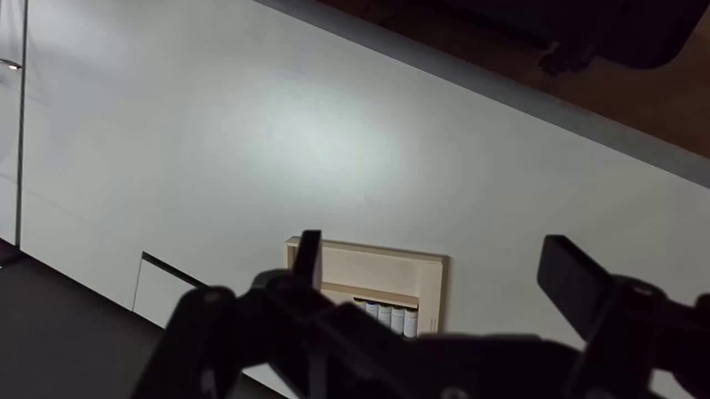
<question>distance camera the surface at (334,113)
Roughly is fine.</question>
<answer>Estimated at 0.67 meters.</answer>
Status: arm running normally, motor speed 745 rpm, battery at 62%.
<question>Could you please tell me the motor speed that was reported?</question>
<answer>The reported motor speed is 745 rpm.</answer>
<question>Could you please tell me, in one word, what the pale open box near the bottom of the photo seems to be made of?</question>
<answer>Wood</answer>
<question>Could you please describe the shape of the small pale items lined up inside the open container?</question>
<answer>They look roughly cylindrical.</answer>
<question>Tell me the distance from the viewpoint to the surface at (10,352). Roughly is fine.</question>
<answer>Its depth is about 0.85 meters.</answer>
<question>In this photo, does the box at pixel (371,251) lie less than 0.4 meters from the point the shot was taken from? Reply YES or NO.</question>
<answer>NO</answer>
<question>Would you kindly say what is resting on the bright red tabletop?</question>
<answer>The tabletop is actually white or pale grey.</answer>
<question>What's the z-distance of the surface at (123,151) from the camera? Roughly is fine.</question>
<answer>Roughly 0.81 meters.</answer>
